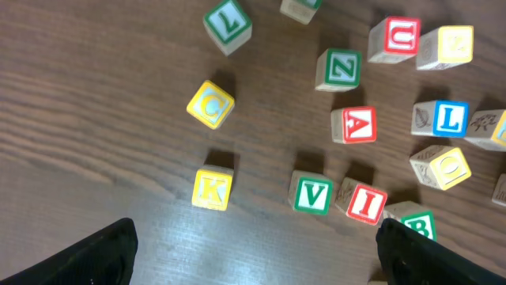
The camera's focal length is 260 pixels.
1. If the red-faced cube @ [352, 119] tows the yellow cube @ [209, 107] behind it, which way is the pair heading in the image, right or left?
right
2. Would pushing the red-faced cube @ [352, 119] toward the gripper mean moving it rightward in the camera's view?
no
